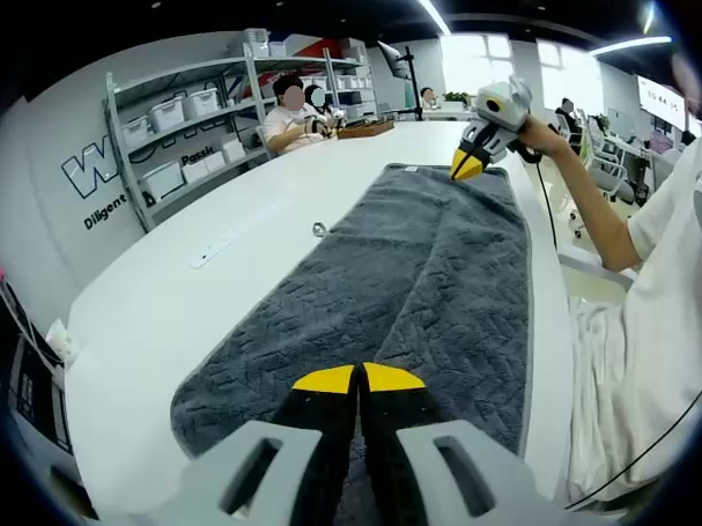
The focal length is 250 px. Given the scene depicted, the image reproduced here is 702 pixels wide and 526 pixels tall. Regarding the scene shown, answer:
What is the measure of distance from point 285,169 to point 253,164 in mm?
2284

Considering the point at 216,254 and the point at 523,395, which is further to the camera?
the point at 216,254

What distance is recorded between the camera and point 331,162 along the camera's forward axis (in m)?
0.846

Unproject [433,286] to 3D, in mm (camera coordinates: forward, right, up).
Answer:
(253, 89, -25)

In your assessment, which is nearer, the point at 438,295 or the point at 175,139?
the point at 438,295

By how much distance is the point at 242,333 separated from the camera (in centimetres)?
25.2

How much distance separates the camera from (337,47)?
11.269ft

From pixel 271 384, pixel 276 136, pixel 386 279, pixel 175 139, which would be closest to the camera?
pixel 271 384

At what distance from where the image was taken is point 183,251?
1.586 ft

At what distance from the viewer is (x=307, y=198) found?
1.868 ft

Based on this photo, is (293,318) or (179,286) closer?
(293,318)

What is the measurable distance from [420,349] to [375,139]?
1.178m

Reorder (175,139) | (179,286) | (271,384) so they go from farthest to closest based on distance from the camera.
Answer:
(175,139) → (179,286) → (271,384)

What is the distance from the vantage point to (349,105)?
12.373 ft

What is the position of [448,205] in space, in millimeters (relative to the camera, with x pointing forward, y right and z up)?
(403, 173, 102)

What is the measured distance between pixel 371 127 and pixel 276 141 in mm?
638

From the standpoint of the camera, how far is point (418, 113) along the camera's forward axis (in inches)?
73.75

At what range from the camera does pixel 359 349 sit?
21.6 centimetres

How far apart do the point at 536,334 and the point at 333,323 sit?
0.692 ft

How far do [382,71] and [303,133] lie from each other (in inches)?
169.36

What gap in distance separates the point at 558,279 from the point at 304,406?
1.046 ft

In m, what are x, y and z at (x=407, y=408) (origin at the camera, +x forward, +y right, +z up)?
(0.068, 0.018, -0.048)

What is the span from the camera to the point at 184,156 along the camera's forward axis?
208.0 cm
